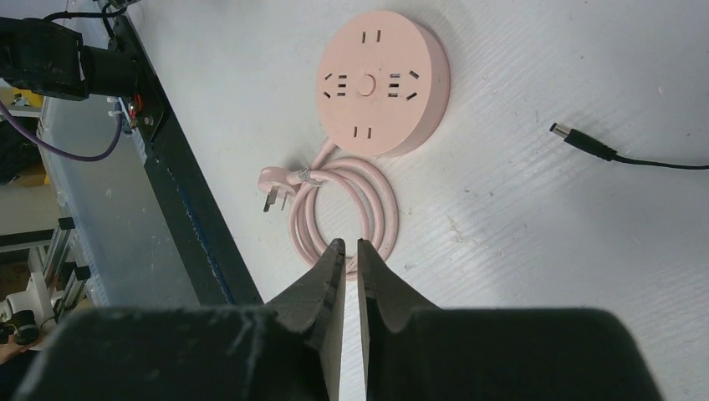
Prompt: Is the pink round socket at (384, 81) positioned to the left or right of the gripper in this frame?
Response: Right, no doubt.

Prompt: State whether the black barrel plug at (581, 141) appears left or right of the gripper.
Response: The answer is right.

Prompt: If the end effector travels 63 mm straight along where it's pointed, does it stop short of the pink round socket at (384, 81)?
Response: yes

Prompt: Range to the black barrel plug at (581, 141)?
Response: I'd say 195 mm.

